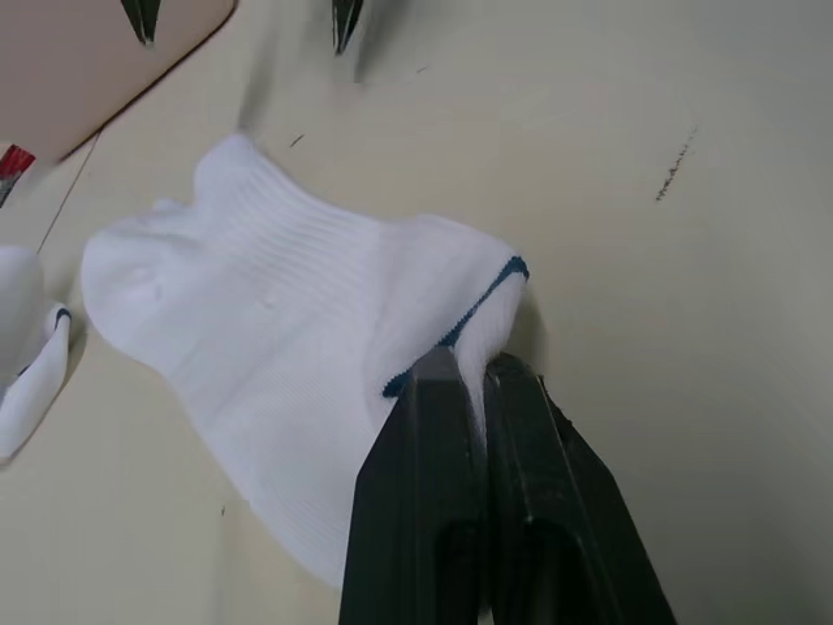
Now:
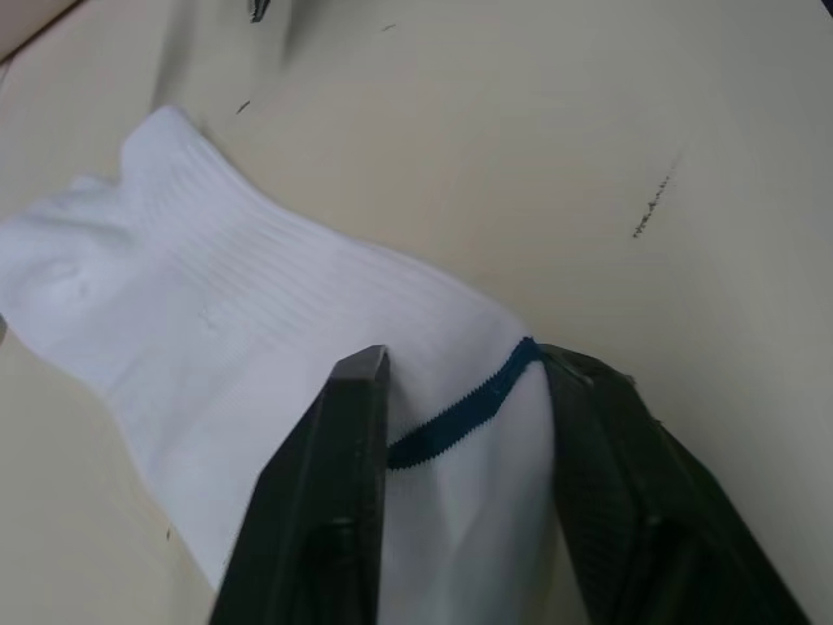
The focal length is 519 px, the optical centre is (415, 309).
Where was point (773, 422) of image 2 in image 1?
[798, 330]
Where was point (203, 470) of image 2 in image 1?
[263, 424]
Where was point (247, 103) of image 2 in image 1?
[304, 131]
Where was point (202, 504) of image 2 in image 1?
[261, 455]
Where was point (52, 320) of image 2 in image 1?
[130, 321]
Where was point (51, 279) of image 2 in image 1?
[131, 284]
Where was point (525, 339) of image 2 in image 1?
moved
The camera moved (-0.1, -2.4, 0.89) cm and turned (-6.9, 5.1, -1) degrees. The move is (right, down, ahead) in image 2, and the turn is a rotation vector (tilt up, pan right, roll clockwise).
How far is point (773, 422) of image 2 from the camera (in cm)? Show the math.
Same point in image 1: (798, 330)
Lens distortion: small
Corrected for the turn = (798, 330) rotated by (6.9, -5.1, 1) degrees = (732, 274)
Shift in y = 274 - 422 = -148 px
Pixels from centre = 274 - 309 = -35 px
Depth = (focal length * move down - pixels from centre * move ahead) / shift = (519 * (-2.4) - (-35) * 0.89) / (-148) = (-1245.6 - (-31.15)) / (-148) = -1214.45 / (-148) = 8.2 cm
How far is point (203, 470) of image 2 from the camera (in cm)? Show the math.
Same point in image 1: (263, 424)
Lens distortion: small
Corrected for the turn = (263, 424) rotated by (6.9, -5.1, 1) degrees = (213, 359)
Shift in y = 359 - 470 = -111 px
Pixels from centre = 359 - 309 = 50 px
Depth = (focal length * move down - pixels from centre * move ahead) / shift = (519 * (-2.4) - 50 * 0.89) / (-111) = (-1245.6 - 44.5) / (-111) = -1290.1 / (-111) = 11.6 cm
